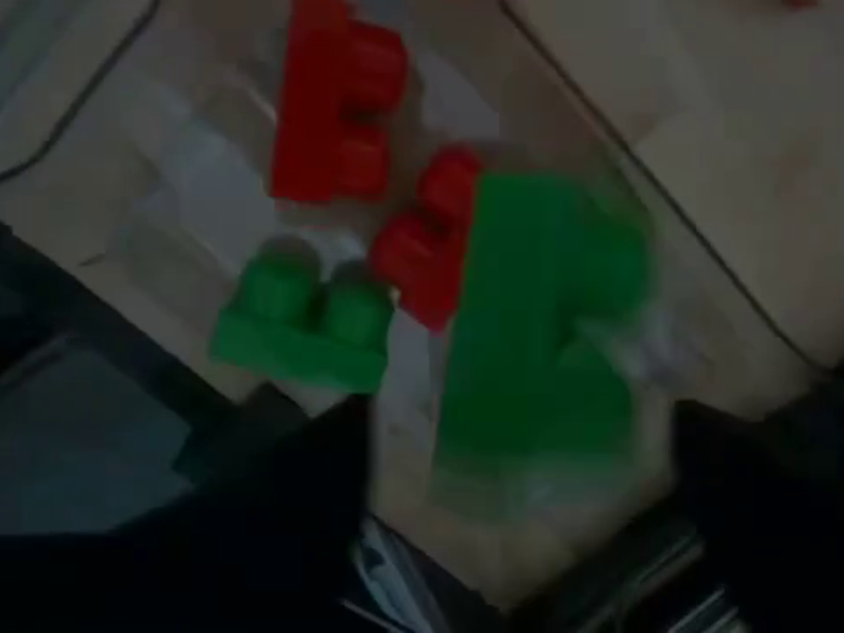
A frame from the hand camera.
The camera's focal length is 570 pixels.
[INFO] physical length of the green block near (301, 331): 0.056 metres
